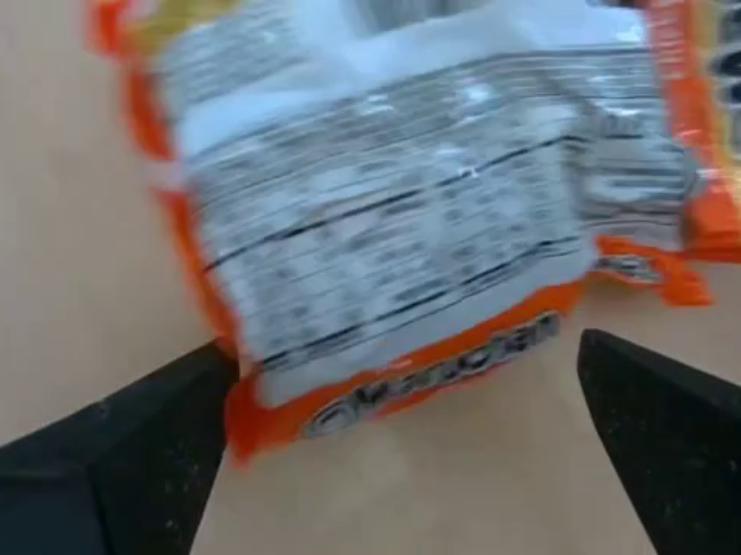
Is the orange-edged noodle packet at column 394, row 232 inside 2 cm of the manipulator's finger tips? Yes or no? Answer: No
